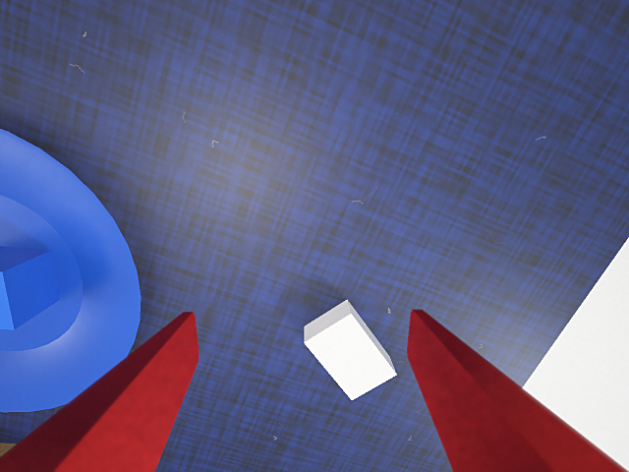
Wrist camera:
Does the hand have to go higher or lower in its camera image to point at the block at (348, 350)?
down

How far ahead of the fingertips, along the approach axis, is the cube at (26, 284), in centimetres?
9.3 centimeters

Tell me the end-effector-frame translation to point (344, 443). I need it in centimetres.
right: 3.3 centimeters, down: 18.7 centimeters, forward: 12.3 centimeters

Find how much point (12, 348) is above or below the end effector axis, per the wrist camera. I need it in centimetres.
down: 8.4 centimeters

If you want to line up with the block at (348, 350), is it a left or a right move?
right

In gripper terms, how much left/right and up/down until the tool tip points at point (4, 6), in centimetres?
left: 16.2 centimeters, up: 13.0 centimeters

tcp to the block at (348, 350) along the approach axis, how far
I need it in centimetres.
10.1 centimeters

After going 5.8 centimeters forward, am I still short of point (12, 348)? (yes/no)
yes

